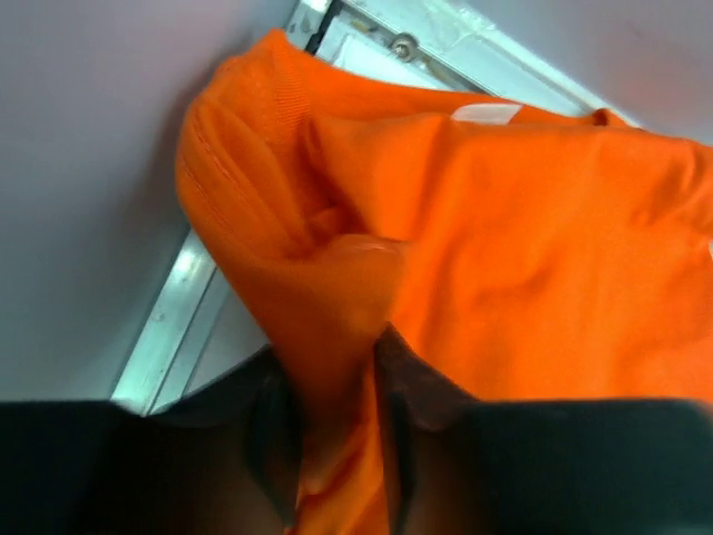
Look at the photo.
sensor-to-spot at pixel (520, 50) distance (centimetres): 20.3
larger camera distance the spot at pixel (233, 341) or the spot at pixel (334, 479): spot at pixel (233, 341)
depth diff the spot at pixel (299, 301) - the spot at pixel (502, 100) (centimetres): -7.4
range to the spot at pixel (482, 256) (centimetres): 17.5
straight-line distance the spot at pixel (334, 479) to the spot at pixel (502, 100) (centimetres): 16.5
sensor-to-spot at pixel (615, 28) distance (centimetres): 17.7
